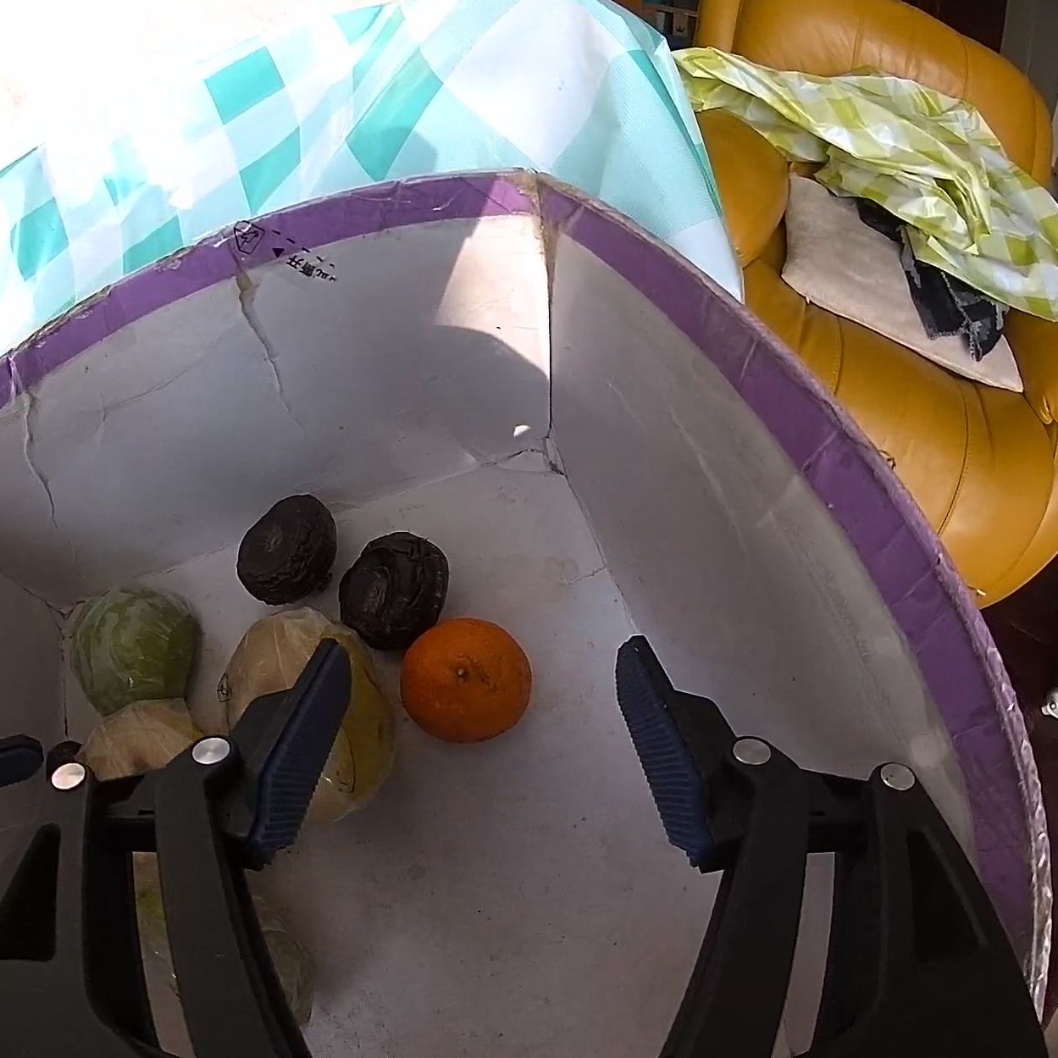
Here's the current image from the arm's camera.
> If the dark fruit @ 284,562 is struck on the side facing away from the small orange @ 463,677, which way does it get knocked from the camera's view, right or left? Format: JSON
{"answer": "right"}
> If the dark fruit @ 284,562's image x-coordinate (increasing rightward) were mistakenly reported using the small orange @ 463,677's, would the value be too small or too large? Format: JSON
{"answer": "too large"}
